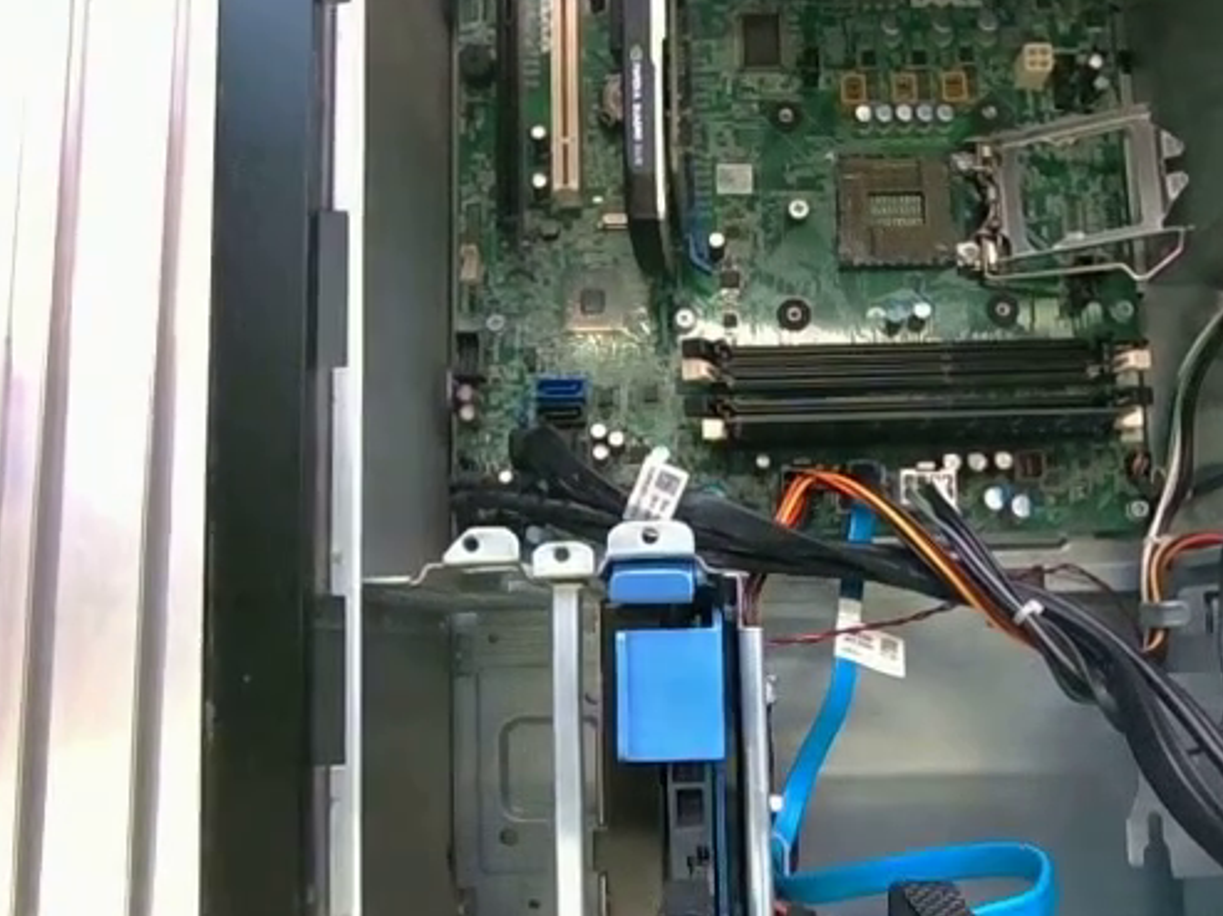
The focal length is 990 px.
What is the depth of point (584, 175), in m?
0.353
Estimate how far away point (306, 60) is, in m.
0.191
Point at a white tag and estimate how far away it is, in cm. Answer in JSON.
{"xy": [871, 646], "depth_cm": 29.8}
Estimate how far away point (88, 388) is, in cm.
36.5
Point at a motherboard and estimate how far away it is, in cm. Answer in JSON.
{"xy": [809, 199], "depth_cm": 35.9}
